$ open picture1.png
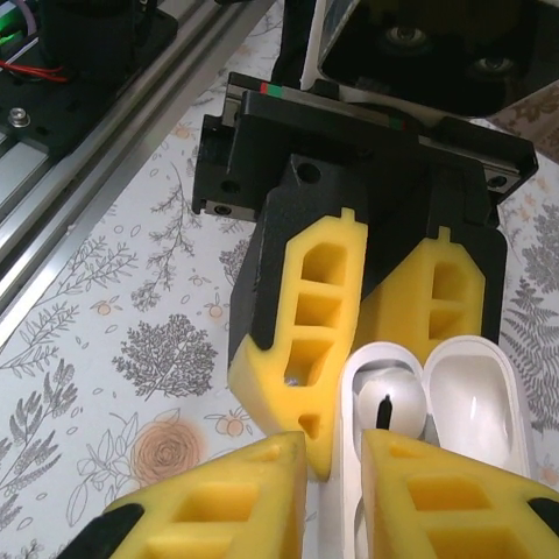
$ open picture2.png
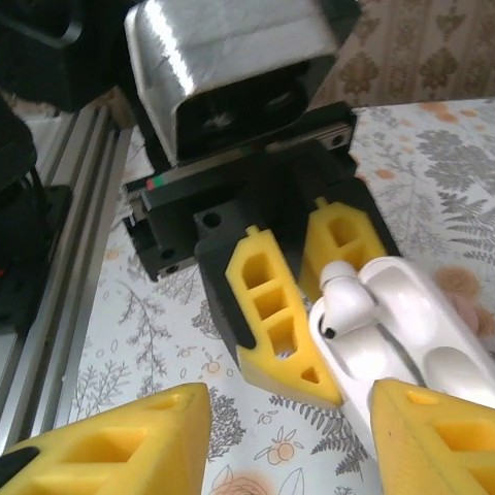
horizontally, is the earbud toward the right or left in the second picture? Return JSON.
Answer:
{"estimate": "right"}
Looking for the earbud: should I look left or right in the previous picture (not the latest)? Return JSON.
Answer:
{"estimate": "right"}
